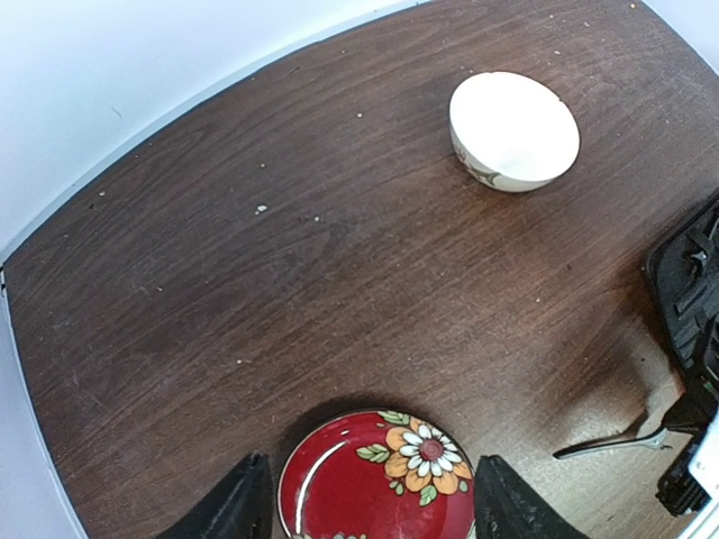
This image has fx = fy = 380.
### Along the viewing direction, how far away is the white bowl at pixel 516,128? Measure in mm. No need to be exact. Return JSON.
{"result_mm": 288}

### Depth check: which is nearer the camera, the spot at 438,240 or the red flowered plate at pixel 382,484? Return JSON.
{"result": "red flowered plate at pixel 382,484"}

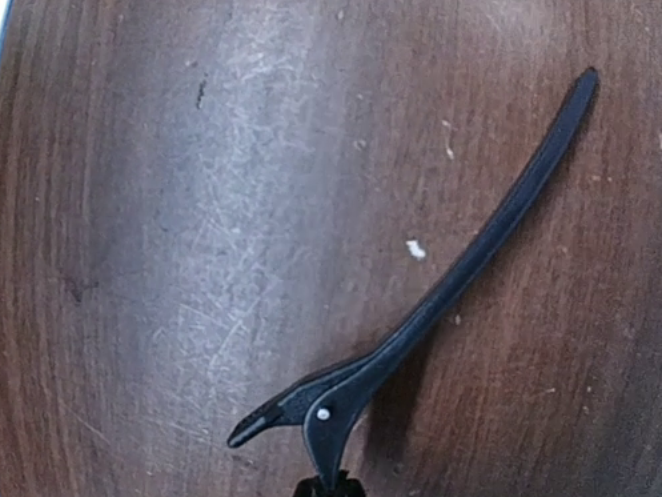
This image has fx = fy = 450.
### Along the viewing direction, how far away is the thin black stick-like clip at pixel 462,273? Measure in mm. No need to be exact. Return JSON.
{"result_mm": 103}

### Depth check: which is nearer the camera, the spot at 452,353 or the spot at 21,132? Return JSON.
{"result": "spot at 452,353"}

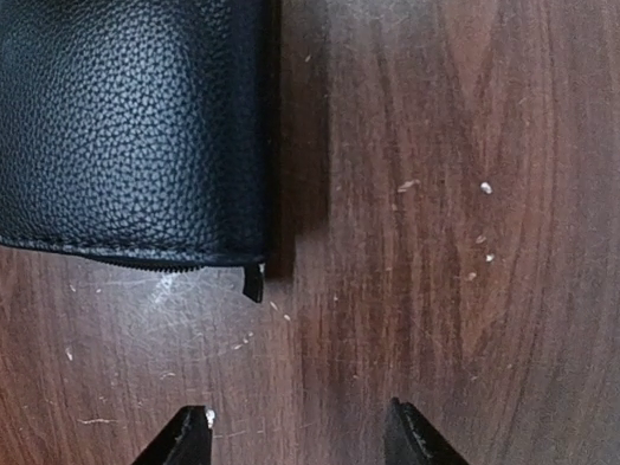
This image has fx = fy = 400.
### Along the viewing direction, how far away is the bare bench at pixel 438,166? Measure in mm. No need to be exact. Return JSON.
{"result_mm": 115}

### Depth check: which is nearer the camera, the spot at 50,445 or the spot at 547,459? Return JSON.
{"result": "spot at 547,459"}

